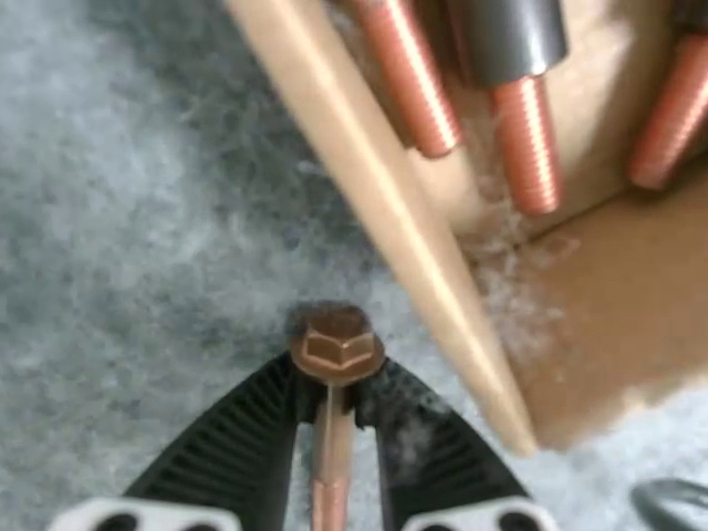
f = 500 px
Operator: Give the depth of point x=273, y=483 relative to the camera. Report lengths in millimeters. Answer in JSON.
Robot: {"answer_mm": 86}
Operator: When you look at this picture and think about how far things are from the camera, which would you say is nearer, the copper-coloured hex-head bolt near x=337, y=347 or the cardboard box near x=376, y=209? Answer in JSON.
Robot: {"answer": "cardboard box"}
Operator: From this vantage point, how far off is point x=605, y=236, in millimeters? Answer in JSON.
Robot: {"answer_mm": 93}
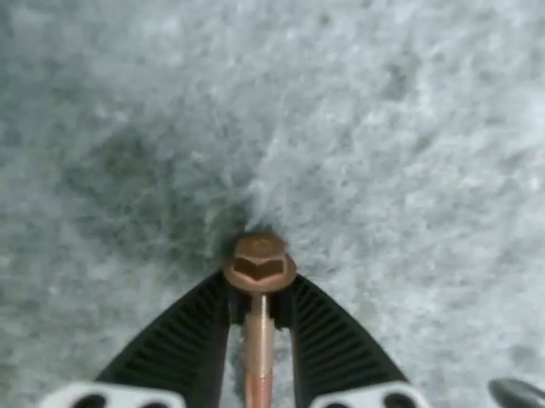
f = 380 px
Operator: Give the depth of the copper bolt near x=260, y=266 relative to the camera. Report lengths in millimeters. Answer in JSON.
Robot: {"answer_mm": 101}
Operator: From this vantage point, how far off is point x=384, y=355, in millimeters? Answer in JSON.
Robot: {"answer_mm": 87}
